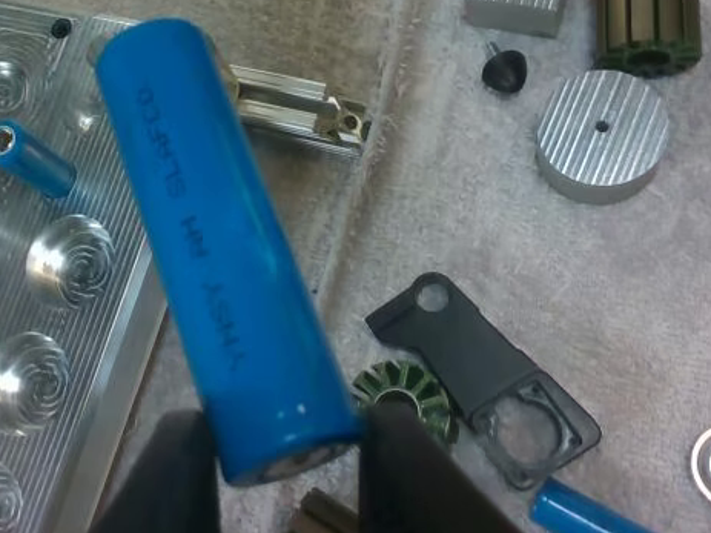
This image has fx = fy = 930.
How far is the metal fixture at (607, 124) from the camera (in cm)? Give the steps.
Physical span ≈ 5.4 cm
Edge pixels: (573, 199), (630, 77)
Span in the image = √((630 − 573)² + (199 − 77)²) = 135 px
Distance = focal length × physical span / span in the image = 930 × 5.4 / 135 = 37.2 cm
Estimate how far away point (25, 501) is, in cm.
36.9
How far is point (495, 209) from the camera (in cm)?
40.6
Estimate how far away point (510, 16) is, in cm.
41.2
